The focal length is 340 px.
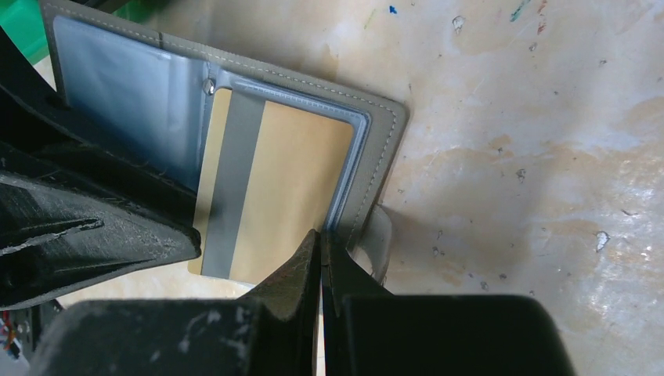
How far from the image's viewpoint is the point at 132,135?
14.3 centimetres

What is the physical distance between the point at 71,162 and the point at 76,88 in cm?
3.3

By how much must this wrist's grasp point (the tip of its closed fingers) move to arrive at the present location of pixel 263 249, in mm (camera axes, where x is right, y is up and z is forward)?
(-28, -7, 7)

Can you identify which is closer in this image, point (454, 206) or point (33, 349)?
point (454, 206)

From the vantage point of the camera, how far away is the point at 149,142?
0.470 feet

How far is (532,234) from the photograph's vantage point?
0.373 ft

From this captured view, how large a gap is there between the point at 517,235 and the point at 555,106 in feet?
0.144

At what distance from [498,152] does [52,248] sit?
6.74 inches

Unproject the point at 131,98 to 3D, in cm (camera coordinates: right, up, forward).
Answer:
(-8.2, 3.8, 13.7)

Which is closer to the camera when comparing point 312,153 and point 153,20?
point 312,153

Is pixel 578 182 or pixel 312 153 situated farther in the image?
pixel 312 153

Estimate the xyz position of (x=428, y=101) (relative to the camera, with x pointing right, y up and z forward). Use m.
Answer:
(0.036, 0.033, 0.126)

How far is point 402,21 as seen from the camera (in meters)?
0.127

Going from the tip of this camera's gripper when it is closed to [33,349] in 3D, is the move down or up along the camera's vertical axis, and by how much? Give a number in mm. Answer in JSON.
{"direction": "down", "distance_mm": 165}

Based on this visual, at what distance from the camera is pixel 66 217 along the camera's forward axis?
0.402ft

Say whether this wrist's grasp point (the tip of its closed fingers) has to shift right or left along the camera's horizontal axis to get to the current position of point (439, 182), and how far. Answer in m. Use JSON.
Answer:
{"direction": "right", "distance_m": 0.045}

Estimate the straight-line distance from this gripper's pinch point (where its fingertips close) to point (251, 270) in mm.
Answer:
41

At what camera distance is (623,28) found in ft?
0.311

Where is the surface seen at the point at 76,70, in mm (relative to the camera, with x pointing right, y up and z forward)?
(-104, 49, 135)

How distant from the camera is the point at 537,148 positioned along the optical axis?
109 mm

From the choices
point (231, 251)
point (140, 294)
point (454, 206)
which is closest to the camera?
point (454, 206)

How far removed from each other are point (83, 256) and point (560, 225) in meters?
0.175

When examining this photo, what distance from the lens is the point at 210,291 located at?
212mm

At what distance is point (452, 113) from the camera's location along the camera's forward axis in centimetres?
12.2

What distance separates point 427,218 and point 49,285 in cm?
15.0

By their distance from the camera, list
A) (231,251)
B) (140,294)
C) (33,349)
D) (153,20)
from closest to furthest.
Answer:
(231,251) → (153,20) → (140,294) → (33,349)

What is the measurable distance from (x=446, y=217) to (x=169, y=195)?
0.113 m
